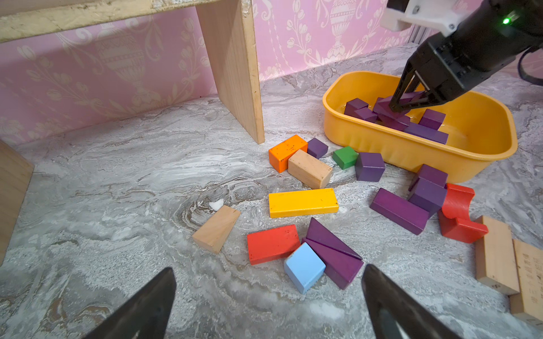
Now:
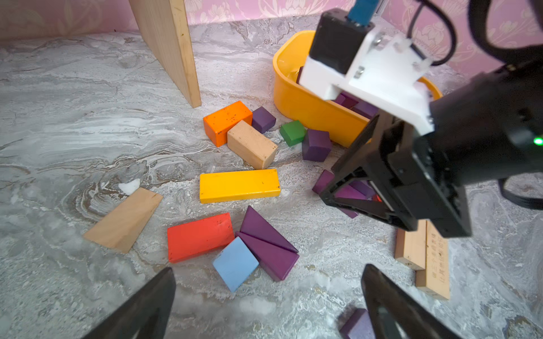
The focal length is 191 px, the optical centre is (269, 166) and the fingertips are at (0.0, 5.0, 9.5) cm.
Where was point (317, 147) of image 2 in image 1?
[370, 167]
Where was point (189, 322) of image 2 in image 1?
[267, 316]
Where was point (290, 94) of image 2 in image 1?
[340, 125]
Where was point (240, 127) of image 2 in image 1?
[298, 154]
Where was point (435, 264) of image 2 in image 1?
[533, 288]
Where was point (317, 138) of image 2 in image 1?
[370, 160]
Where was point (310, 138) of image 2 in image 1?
[363, 160]
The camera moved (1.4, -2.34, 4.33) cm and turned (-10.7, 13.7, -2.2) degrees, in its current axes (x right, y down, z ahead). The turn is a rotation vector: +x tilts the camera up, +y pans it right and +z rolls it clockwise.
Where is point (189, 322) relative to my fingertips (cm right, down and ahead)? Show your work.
Match in image 1: (267, 316)
Lens distortion: small
Without the rotation = (267, 316) rotated by (10.7, -13.7, 2.2) degrees = (218, 268)
Shift in y = 268 - 322 = -54 px
Pixels from centre = 268 - 166 = 102 px
Depth = (focal length * move down - pixels from centre * move ahead) / shift = (191 * (-2.34) - 102 * 4.33) / (-54) = (-446.94 - 441.66) / (-54) = -888.6 / (-54) = 16.5 cm
Right of the camera ≈ -6.9 cm
Down from the camera ≈ 12.7 cm
From the fingertips = (right, down, depth) - fingertips = (-6.9, 12.7, 16.5) - (0.0, 5.0, 9.5) = (-6.9, 7.7, 7.0) cm
Between the fingers? no
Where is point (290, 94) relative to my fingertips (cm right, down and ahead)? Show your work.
Match in image 1: (340, 125)
Lens distortion: small
Without the rotation = (340, 125) rotated by (10.7, -13.7, 2.2) degrees = (296, 91)
Shift in x = 296 - 290 = 6 px, too small to triangulate
Estimated depth ≈ 25.8 cm
Right of the camera ≈ 2.9 cm
Down from the camera ≈ -9.1 cm
From the fingertips = (right, down, depth) - fingertips = (2.9, -9.1, 25.8) - (0.0, 5.0, 9.5) = (2.9, -14.1, 16.3) cm
Between the fingers? no
